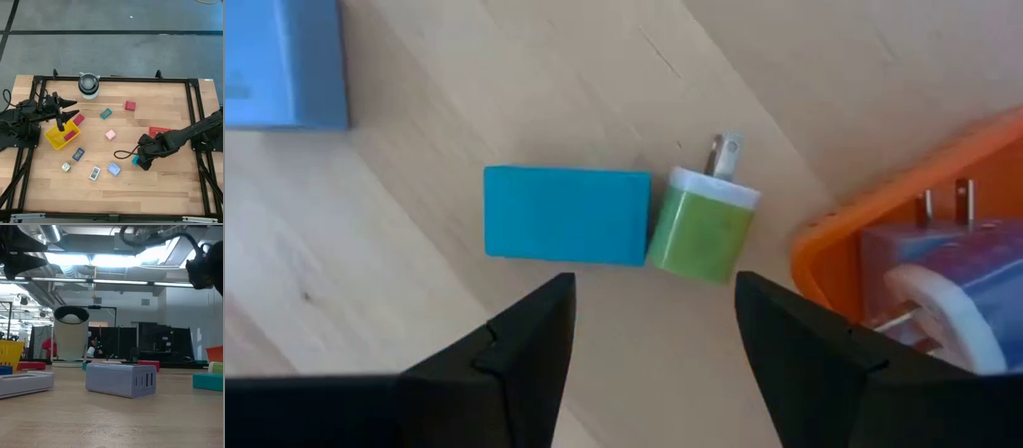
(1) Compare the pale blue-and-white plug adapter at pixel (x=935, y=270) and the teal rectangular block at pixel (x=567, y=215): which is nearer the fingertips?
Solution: The teal rectangular block.
